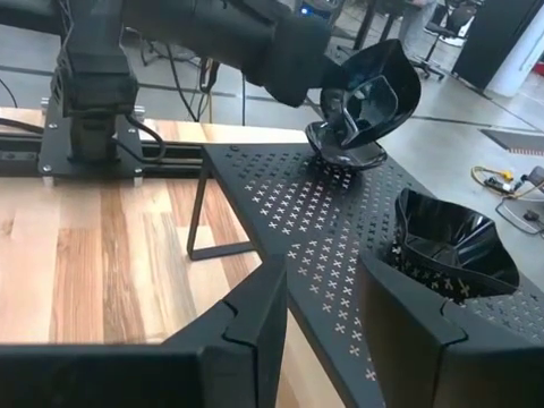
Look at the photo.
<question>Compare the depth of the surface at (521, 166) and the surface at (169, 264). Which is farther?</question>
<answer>surface at (521, 166)</answer>
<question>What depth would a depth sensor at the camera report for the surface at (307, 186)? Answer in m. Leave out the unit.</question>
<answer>0.354</answer>
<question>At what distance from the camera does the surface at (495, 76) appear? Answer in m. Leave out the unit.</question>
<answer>5.217</answer>
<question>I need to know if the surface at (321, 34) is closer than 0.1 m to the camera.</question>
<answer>No.</answer>
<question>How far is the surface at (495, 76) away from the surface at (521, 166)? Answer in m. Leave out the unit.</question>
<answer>2.166</answer>
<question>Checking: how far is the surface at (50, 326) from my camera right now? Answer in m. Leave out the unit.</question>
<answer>0.341</answer>
